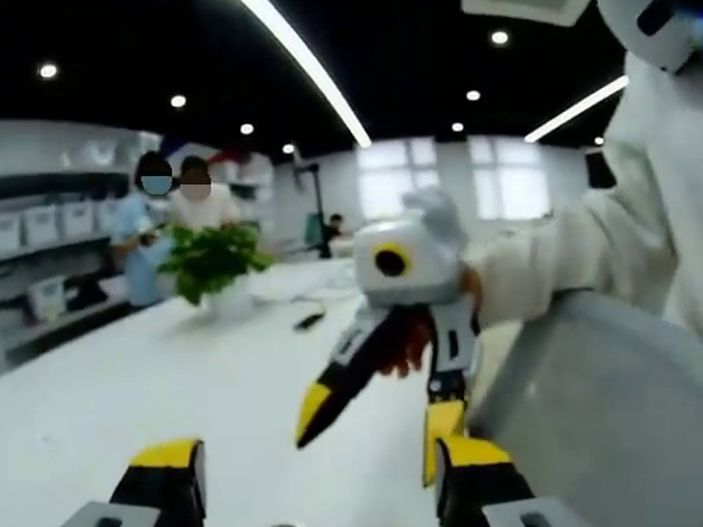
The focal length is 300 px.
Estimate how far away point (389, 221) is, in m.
0.201
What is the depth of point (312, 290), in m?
1.138
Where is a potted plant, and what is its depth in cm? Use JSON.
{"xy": [213, 260], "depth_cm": 78.5}
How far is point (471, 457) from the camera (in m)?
0.083
